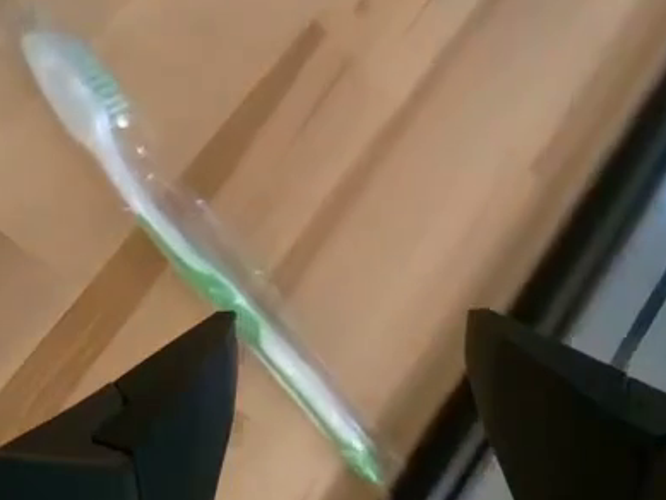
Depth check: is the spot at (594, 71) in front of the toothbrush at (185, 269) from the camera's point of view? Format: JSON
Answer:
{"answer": false}
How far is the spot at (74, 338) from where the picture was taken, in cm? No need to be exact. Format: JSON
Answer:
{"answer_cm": 16}
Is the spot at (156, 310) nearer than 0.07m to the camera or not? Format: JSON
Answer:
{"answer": false}
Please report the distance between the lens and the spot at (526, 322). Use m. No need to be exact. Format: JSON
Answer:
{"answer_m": 0.23}
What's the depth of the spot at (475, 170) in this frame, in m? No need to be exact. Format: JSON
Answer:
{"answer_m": 0.22}
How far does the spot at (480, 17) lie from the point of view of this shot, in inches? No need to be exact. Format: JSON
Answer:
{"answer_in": 8}
